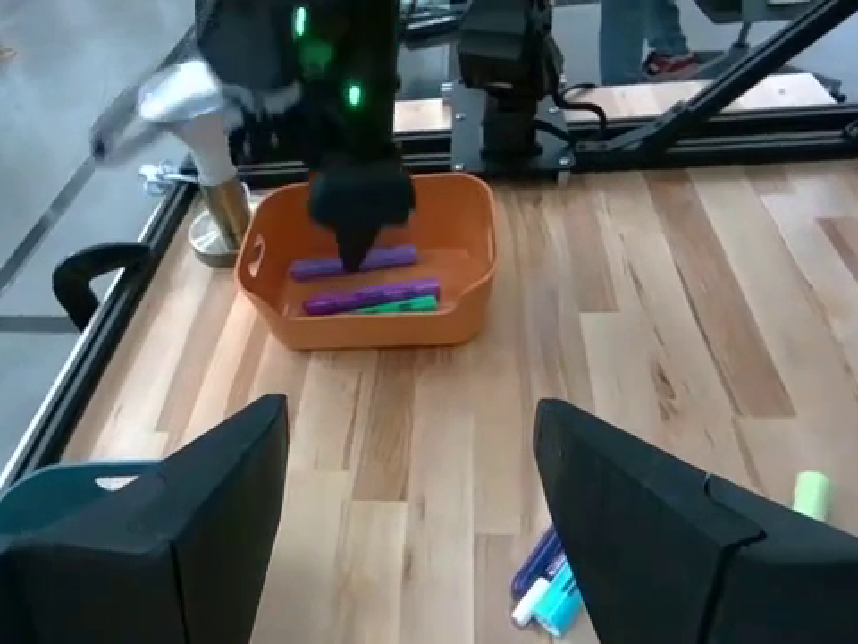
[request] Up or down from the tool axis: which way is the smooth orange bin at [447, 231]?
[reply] down
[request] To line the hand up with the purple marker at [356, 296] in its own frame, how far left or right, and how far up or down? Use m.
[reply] left 0.023 and down 0.092
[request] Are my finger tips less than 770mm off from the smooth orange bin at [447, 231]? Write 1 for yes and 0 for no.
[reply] 1
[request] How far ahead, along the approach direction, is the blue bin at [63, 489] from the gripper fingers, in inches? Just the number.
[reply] 8.0
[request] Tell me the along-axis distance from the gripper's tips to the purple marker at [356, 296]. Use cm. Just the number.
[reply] 39.1
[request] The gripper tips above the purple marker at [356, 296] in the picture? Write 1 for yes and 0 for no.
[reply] 0
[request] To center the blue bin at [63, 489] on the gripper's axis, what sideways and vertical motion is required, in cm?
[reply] left 20.1 and down 16.0
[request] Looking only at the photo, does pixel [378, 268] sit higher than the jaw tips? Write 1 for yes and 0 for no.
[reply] 1
